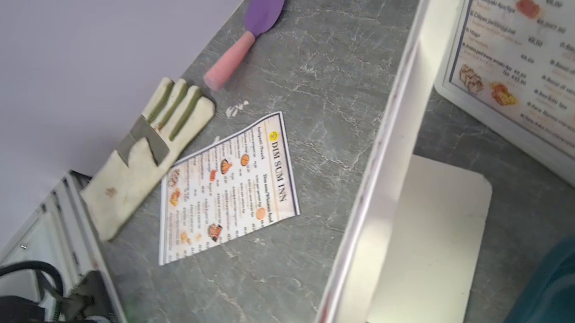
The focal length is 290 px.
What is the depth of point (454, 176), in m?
0.269
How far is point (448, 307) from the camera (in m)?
0.239
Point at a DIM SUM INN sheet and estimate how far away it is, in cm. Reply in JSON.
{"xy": [227, 189], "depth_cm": 37.2}
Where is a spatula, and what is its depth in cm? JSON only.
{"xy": [267, 3], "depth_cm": 44.5}
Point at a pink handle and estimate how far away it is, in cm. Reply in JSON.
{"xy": [218, 74], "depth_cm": 40.1}
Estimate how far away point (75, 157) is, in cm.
50.4
